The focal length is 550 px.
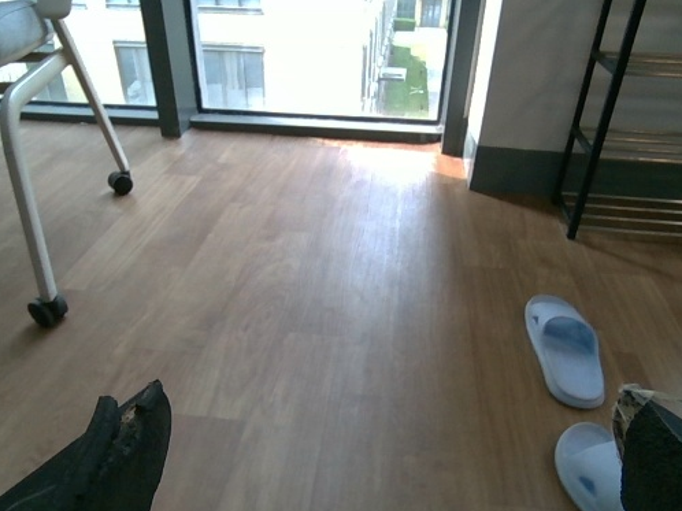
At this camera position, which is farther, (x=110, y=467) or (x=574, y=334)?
(x=574, y=334)

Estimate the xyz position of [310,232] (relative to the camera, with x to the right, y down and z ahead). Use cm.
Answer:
(-6.9, -5.1, 122.8)

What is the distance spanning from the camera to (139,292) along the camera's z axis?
39.36 inches

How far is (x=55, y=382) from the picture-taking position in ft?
2.61

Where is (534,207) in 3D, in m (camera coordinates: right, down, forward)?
(0.481, -0.118, 1.368)

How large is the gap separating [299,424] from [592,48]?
1.02 meters

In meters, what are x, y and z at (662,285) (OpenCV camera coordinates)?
(0.623, 0.059, 1.056)

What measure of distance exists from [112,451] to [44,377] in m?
0.85

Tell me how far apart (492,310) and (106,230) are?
0.84m

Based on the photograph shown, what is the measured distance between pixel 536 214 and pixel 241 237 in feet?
2.32

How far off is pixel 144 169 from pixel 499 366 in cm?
115.2

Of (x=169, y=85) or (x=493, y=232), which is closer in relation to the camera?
(x=493, y=232)

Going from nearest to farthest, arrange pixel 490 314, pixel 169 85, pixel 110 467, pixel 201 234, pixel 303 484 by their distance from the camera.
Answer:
1. pixel 110 467
2. pixel 303 484
3. pixel 490 314
4. pixel 201 234
5. pixel 169 85

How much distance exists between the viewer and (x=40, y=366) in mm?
824

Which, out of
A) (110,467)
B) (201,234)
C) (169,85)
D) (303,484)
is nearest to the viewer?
(110,467)

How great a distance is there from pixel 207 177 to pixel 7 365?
79.1cm

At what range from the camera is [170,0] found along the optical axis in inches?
63.63

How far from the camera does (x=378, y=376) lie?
0.81 m

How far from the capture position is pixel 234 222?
1.26 m

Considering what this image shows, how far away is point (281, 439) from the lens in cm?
70.9

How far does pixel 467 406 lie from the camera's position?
76.5 cm

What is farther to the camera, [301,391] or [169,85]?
[169,85]

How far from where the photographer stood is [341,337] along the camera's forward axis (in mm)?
892
